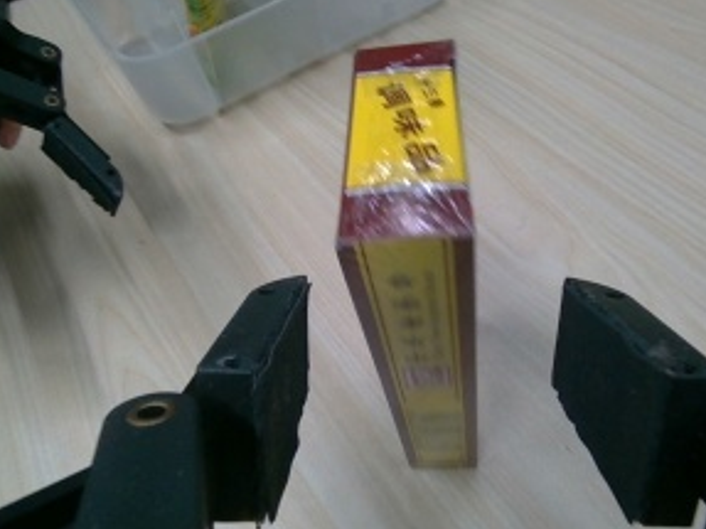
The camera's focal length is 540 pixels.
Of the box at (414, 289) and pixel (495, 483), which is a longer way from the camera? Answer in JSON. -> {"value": "pixel (495, 483)"}
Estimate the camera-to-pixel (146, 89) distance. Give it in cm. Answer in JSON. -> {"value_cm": 29.2}
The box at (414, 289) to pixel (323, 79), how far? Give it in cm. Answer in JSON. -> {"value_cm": 25.9}
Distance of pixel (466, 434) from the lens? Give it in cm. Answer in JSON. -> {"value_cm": 15.5}
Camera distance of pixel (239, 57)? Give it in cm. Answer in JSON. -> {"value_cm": 30.0}
